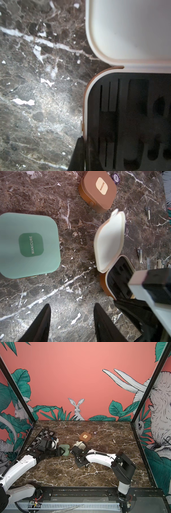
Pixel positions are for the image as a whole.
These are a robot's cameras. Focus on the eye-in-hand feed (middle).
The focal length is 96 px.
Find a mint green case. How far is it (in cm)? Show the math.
Position in the image: (27, 245)
Endpoints: (24, 214), (30, 276)
Apparent span = √((30 - 24)² + (276 - 214)²) = 62 px
Real span ≈ 10.5 cm
Distance = focal length · real span / apparent span = 96 · 10.5 / 62 = 16.3 cm
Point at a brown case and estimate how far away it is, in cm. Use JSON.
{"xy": [98, 190], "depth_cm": 26.3}
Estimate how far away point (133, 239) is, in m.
0.364
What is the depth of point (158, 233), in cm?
46.0
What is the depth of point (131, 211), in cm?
37.1
